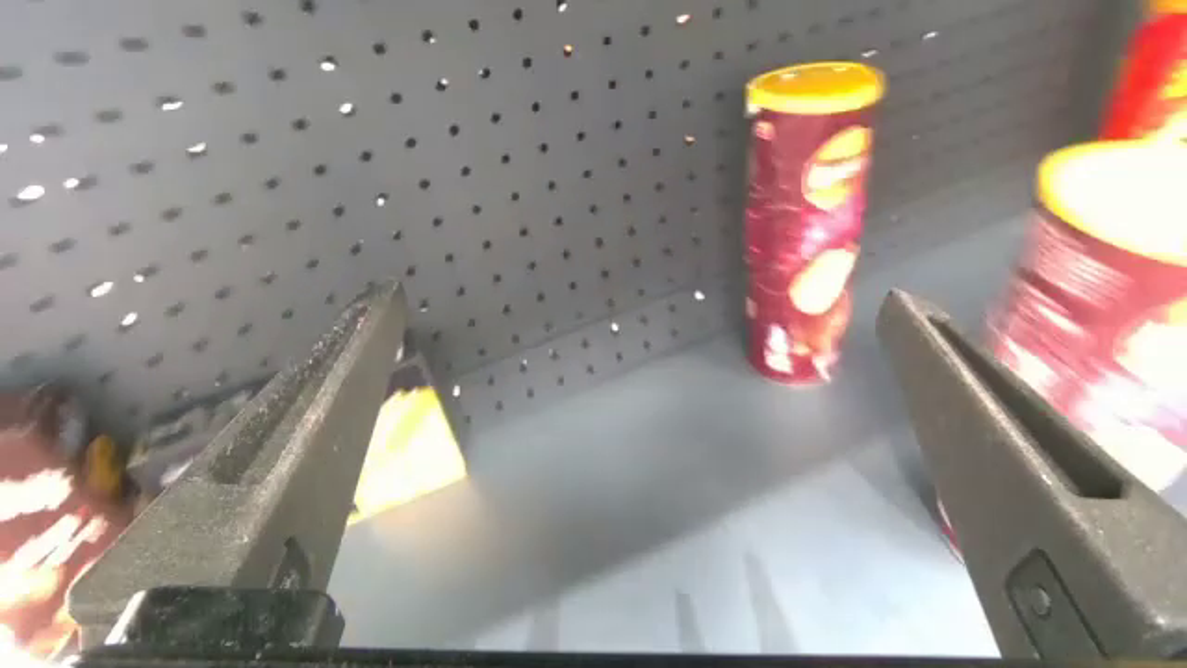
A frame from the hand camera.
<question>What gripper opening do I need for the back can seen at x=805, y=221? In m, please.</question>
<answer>Roughly 0.077 m</answer>
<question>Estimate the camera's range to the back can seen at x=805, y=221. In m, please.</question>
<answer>Roughly 0.368 m</answer>
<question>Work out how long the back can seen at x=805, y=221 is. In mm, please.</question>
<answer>Roughly 211 mm</answer>
